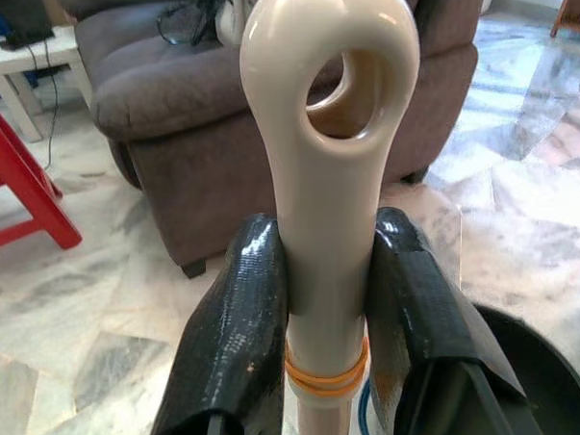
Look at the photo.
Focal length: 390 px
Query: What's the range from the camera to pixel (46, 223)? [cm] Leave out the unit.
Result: 99.6
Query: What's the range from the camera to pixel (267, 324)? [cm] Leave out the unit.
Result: 6.0
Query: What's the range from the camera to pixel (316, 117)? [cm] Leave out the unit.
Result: 7.5
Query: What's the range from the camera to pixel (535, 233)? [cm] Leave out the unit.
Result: 100.2
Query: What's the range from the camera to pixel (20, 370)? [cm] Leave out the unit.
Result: 80.8
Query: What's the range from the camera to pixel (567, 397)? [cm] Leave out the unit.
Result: 47.4
